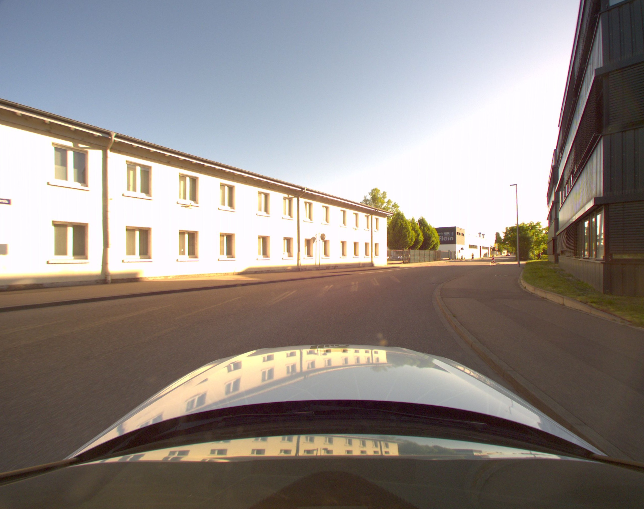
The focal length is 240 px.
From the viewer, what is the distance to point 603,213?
6.85m

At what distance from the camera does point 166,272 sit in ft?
40.5

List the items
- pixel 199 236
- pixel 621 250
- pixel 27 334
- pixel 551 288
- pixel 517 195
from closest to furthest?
pixel 27 334 → pixel 621 250 → pixel 551 288 → pixel 199 236 → pixel 517 195

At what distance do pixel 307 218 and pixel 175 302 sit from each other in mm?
14049

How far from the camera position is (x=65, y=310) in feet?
20.3

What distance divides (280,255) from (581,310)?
15.5 m

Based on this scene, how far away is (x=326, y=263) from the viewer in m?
21.9

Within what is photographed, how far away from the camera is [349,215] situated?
2466 cm

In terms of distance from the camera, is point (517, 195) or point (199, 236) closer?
point (199, 236)

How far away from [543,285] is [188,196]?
16.3m

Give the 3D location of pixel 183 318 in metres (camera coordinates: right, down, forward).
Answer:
(-3.37, 1.51, 5.67)

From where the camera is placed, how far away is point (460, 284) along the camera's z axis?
468 inches

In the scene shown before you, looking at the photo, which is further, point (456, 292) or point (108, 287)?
point (108, 287)

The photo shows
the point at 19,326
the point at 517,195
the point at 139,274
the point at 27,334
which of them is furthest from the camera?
the point at 517,195

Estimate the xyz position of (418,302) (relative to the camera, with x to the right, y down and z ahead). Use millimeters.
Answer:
(2999, 1594, 7896)

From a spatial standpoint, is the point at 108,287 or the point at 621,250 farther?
the point at 108,287

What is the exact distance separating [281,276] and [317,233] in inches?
295

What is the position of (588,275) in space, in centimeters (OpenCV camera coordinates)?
(920, 77, 845)

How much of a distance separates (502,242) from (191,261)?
6463 cm

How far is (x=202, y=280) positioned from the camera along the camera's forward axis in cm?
1228

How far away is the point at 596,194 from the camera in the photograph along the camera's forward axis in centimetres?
684

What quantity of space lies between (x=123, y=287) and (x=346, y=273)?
490 inches

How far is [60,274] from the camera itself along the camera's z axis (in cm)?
955
